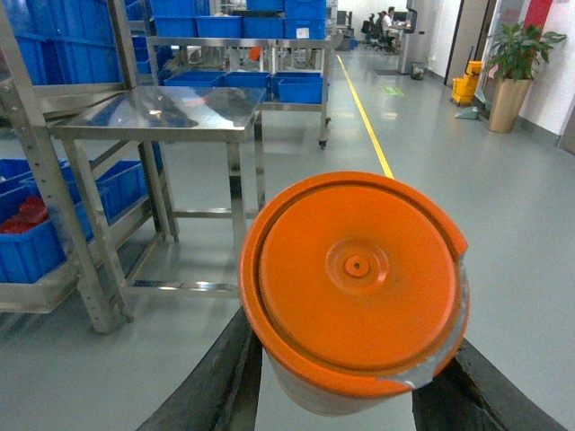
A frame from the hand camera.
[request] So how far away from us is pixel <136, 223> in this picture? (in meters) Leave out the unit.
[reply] 1.662
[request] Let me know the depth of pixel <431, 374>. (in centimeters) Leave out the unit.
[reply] 6.1
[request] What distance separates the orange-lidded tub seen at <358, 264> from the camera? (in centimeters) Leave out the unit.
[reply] 6.7
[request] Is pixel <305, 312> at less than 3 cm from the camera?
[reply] Nope.
